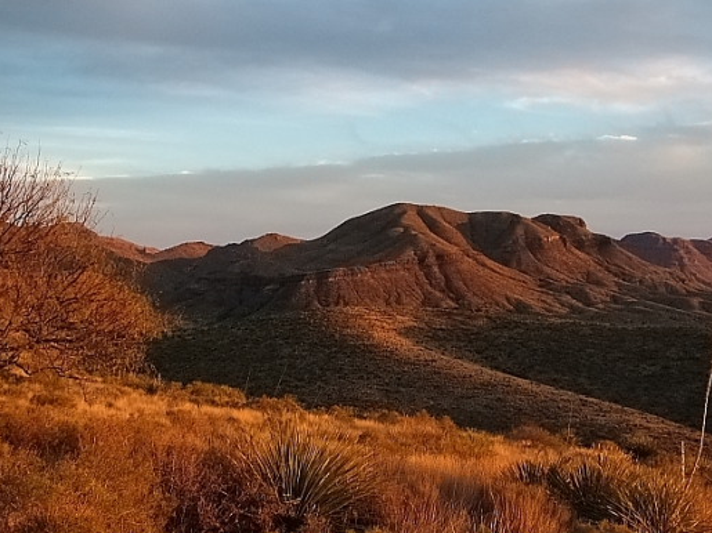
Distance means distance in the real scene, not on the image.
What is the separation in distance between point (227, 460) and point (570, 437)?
21.6 metres

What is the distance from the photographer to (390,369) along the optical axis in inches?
1934

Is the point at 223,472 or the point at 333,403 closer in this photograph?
the point at 223,472

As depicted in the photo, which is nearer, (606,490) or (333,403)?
(606,490)

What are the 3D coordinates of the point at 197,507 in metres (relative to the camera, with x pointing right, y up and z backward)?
(-1.51, -2.29, -7.76)

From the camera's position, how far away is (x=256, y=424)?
18.1m

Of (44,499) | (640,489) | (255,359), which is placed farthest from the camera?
(255,359)

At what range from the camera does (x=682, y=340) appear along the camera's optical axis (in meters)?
56.1

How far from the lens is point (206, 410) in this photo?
74.5ft

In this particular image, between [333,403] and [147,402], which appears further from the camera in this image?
[333,403]

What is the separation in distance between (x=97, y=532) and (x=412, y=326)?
61745mm

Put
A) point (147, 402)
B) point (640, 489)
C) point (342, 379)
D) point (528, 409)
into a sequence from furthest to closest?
point (342, 379)
point (528, 409)
point (147, 402)
point (640, 489)

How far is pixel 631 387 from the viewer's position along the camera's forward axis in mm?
48820

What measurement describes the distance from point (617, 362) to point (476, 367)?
9971 mm

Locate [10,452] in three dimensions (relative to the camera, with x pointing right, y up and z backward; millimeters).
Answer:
(-4296, -2312, -10108)

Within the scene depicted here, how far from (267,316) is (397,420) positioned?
45521 millimetres

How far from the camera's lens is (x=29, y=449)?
34.3 feet

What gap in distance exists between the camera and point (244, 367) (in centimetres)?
5275

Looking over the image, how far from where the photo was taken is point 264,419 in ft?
68.1

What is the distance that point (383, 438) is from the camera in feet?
60.2

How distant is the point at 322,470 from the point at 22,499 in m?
3.03

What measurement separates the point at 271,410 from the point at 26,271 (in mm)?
15605

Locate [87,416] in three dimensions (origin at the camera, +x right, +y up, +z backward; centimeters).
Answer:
(-504, -282, -1533)
